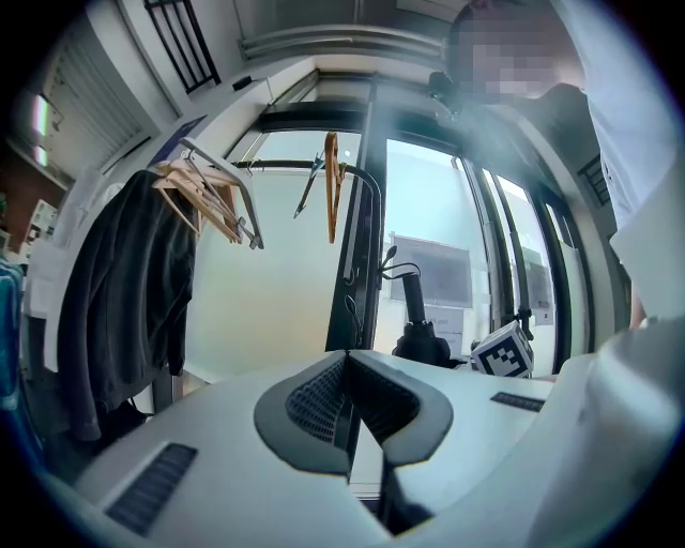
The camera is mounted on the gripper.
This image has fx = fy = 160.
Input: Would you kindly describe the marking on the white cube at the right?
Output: A black-and-white square marker pattern
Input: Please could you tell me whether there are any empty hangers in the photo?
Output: Yes, there are empty hangers on the rack.
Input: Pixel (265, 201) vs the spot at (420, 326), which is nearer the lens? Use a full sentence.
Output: Between the spot at (420, 326) and pixel (265, 201), the nearer to the camera turns out to be the spot at (420, 326).
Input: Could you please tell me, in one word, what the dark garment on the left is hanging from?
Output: Rack
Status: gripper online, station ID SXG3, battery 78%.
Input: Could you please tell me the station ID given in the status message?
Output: Station ID SXG3
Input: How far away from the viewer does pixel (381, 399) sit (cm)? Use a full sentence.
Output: From where the picture was taken, pixel (381, 399) is about 7.2 centimetres away.
